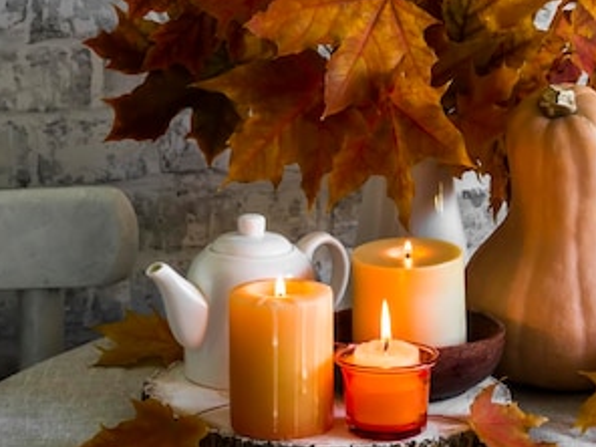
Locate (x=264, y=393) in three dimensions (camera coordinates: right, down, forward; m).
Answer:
(-0.02, 0.12, 1.04)

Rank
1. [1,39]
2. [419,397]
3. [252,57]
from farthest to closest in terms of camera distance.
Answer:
[1,39]
[252,57]
[419,397]

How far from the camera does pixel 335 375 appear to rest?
115 centimetres

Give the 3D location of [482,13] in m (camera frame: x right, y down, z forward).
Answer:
(0.15, -0.17, 1.15)

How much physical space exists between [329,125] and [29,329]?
507 millimetres

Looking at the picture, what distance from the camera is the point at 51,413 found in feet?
3.79

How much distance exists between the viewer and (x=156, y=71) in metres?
1.29

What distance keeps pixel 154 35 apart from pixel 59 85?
0.34m

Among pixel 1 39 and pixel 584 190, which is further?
pixel 1 39

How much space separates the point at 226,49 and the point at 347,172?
0.65 feet

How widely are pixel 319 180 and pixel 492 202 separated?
0.27m

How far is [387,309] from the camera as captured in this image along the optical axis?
3.56ft

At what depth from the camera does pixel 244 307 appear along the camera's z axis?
1044mm

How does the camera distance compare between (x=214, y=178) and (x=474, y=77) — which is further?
(x=214, y=178)

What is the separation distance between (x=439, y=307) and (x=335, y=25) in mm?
229

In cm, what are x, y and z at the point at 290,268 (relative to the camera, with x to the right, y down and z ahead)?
(-1, 3, 113)

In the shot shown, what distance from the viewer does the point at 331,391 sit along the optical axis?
1067mm

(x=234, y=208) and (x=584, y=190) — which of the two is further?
(x=234, y=208)

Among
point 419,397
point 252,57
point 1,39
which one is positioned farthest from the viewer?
point 1,39

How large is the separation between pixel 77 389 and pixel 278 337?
25 cm

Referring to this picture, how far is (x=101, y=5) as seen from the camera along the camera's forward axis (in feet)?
5.05

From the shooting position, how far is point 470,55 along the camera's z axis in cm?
116

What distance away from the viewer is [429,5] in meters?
1.18
